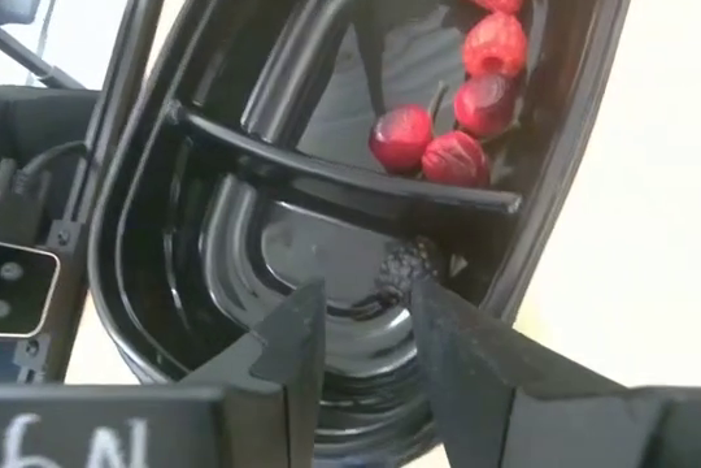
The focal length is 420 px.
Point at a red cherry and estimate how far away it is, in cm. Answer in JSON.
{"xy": [483, 103], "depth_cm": 15.7}
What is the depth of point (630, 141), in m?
0.14
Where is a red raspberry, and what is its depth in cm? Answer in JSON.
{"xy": [495, 50], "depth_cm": 15.8}
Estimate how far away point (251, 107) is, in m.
0.19
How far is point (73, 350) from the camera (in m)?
0.22
